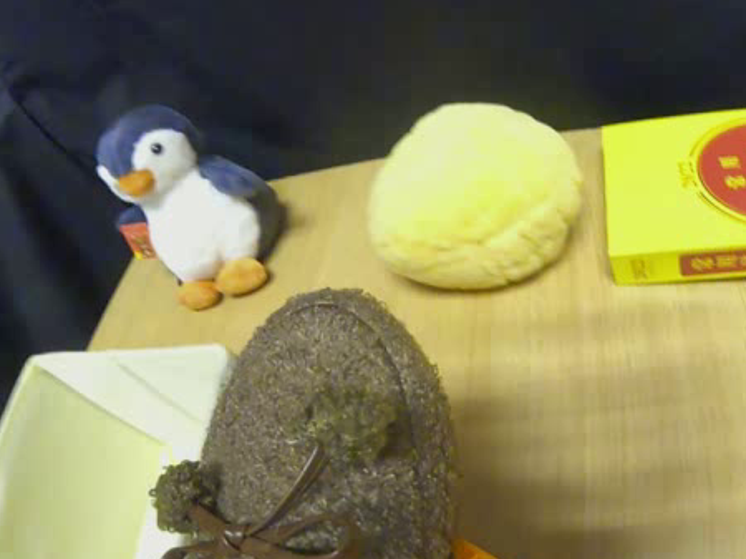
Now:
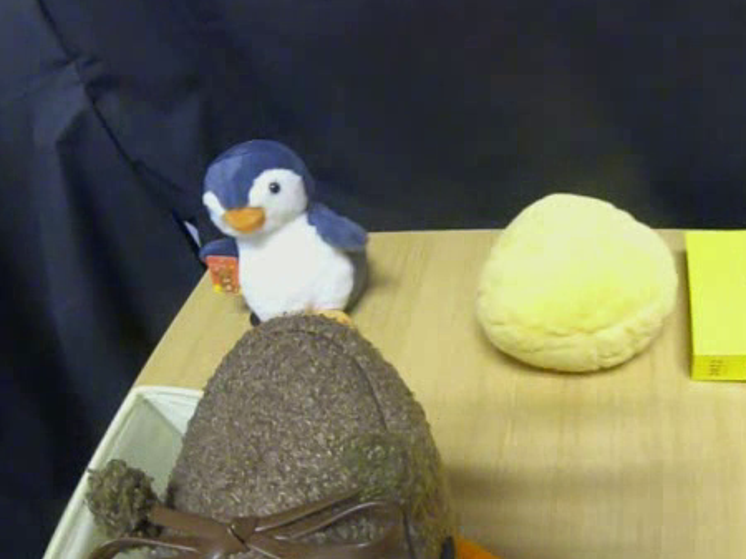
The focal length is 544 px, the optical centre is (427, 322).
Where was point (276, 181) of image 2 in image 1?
[157, 142]
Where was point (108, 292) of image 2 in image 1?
[69, 279]
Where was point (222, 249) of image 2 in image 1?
[133, 217]
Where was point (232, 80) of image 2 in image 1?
[140, 55]
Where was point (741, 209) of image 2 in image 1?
[663, 99]
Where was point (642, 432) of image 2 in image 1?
[561, 348]
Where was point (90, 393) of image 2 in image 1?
hidden
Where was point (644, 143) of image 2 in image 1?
[549, 46]
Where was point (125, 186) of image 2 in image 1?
[65, 175]
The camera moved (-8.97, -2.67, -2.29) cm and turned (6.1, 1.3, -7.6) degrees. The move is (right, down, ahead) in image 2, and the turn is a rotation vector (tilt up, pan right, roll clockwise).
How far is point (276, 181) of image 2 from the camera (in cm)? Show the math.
In image 1: (157, 142)
Lens distortion: too large to triangulate
Depth by eye ≈ 44.8 cm
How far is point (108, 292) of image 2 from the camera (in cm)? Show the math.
In image 1: (69, 279)
Lens distortion: too large to triangulate
Depth by eye ≈ 84.3 cm
